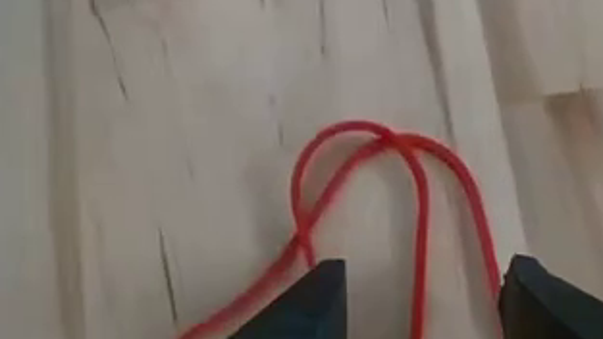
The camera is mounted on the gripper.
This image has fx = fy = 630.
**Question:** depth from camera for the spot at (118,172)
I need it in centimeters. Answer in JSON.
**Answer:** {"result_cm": 13.3}

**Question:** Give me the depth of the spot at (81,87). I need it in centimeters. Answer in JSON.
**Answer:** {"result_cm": 13.9}

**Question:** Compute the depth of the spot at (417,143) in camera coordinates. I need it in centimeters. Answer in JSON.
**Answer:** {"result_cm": 12.6}

